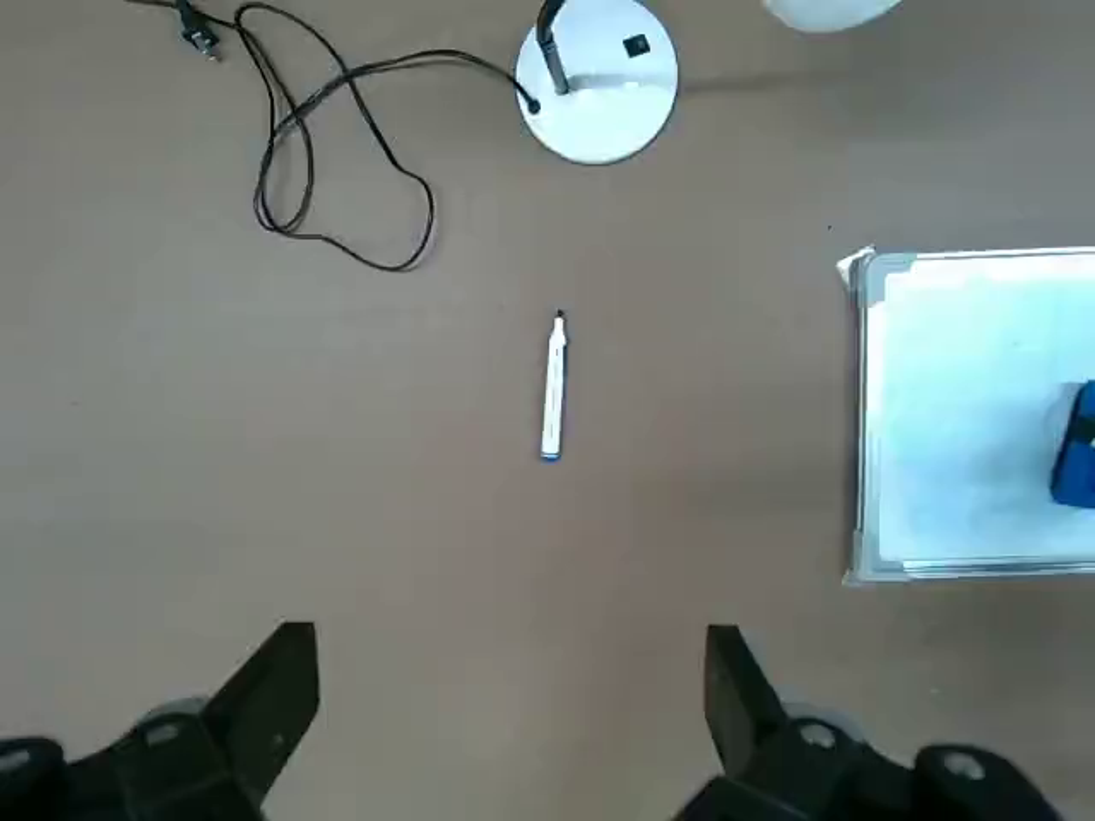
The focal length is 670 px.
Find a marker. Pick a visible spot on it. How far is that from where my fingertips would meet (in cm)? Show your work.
Where the fingertips would meet: pixel (515, 635), depth ≈ 15.6 cm
Marker: pixel (553, 387), depth ≈ 60.5 cm
Ahead = object depth - fingertip depth = 60.5 - 15.6 = 44.9 cm
Right of the fingertips ≈ 1.1 cm
Down from the fingertips ≈ -8.0 cm
Straight-line distance = √(ahead² + right² + down²) = √(44.9² + 1.1² + (-8.0)²) = 45.6 cm
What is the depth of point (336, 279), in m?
0.608
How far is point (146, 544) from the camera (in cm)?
64.5
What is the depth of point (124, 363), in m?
0.626
